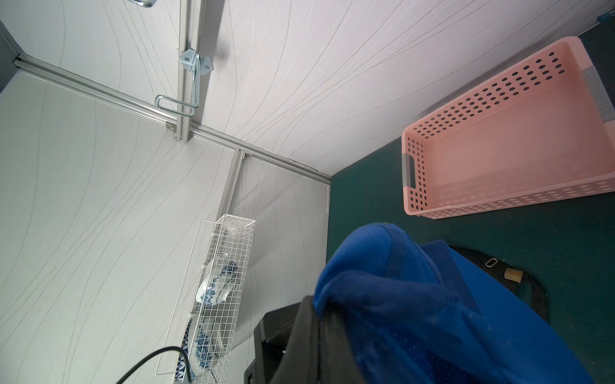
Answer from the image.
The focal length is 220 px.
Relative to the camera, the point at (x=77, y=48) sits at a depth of 49.2 centimeters.
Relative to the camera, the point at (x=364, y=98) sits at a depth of 56.8 centimeters.
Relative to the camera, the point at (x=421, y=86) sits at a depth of 52.4 centimeters.
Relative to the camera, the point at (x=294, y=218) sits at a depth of 82.5 centimeters.
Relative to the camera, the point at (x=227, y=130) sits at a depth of 72.7 centimeters.
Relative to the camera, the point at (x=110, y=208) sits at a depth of 55.0 centimeters.
